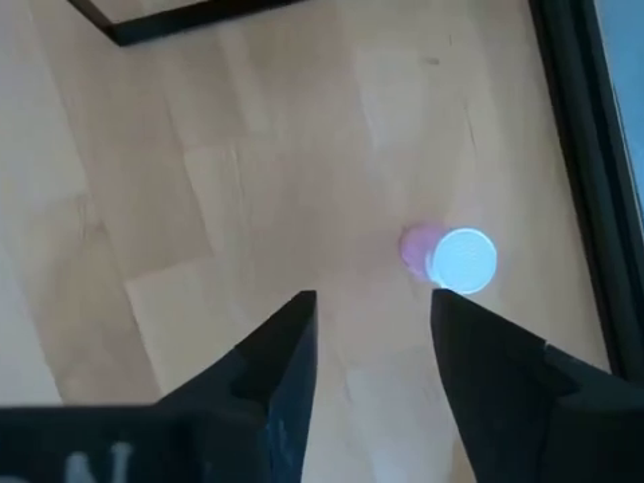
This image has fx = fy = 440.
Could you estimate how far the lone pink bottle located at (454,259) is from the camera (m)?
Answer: ~0.168 m
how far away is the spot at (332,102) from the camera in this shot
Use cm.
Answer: ~22.1 cm
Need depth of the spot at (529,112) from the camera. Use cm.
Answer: ~22.8 cm
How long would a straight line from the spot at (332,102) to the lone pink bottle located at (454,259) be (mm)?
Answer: ~105 mm
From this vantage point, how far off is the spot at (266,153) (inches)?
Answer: ~8.7 in
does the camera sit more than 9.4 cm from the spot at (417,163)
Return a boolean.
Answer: true
